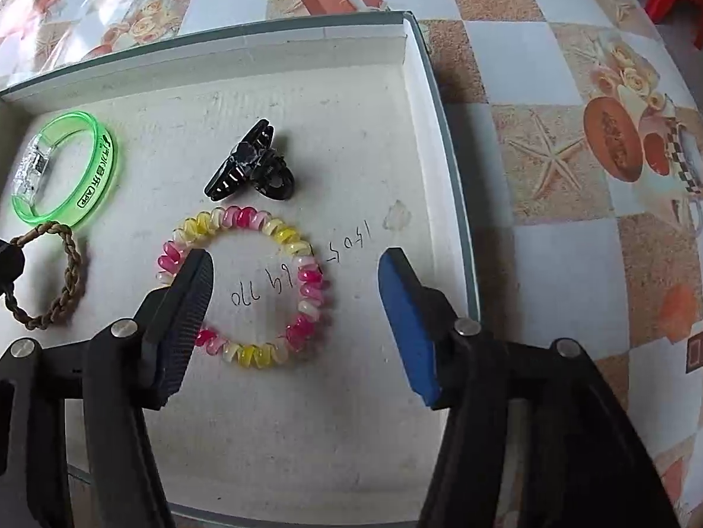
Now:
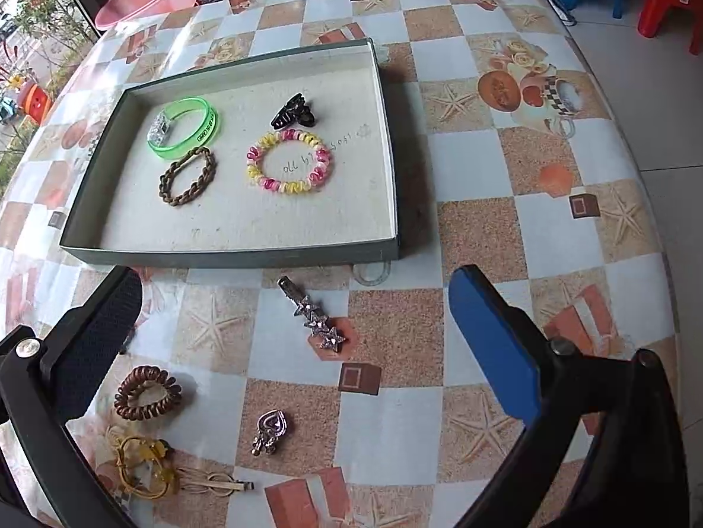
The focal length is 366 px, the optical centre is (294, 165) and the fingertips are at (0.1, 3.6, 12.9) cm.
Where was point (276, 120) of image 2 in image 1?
[217, 181]
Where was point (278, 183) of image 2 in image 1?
[221, 342]
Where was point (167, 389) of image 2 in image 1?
out of view
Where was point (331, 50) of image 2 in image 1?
[328, 29]
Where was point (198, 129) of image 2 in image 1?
[82, 178]
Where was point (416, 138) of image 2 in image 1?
[495, 232]
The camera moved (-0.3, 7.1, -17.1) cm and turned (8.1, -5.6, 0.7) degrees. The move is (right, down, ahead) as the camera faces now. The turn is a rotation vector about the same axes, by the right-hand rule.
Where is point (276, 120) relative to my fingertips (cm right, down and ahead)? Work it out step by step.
Same point in image 1: (217, 181)
Lens distortion: small
Corrected for the turn = (217, 181) rotated by (-8.1, 5.6, -0.7) degrees = (253, 234)
Parallax in y = 234 - 120 = 114 px
Pixels from centre = 234 - 165 = 69 px
Depth = (focal length · move down - pixels from centre · move ahead) / parallax = (366 · 7.1 - 69 · (-17.1)) / 114 = (2598.6 - (-1179.9)) / 114 = 3778.5 / 114 = 33.1 cm
Right of the camera = (x - centre x) · depth / focal length = (276 - 294) · 33.1 / 366 = -1.6 cm
Down from the camera = (y - centre y) · depth / focal length = (120 - 165) · 33.1 / 366 = -4.1 cm
Offset = (right, down, depth) - fingertips = (-1.6, -4.1, 33.1) - (0.1, 3.6, 12.9) = (-1.7, -7.7, 20.2) cm
If I closed now, would that point be between the fingertips? no
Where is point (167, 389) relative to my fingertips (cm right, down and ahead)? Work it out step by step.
Same point in image 1: out of view, so can't triangulate
Depth ≈ 20.7 cm
Right of the camera ≈ -8.7 cm
Down from the camera ≈ 15.5 cm
Offset = (right, down, depth) - fingertips = (-8.7, 15.5, 20.7) - (0.1, 3.6, 12.9) = (-8.8, 11.9, 7.8) cm
If I closed now, would that point be between the fingertips? no
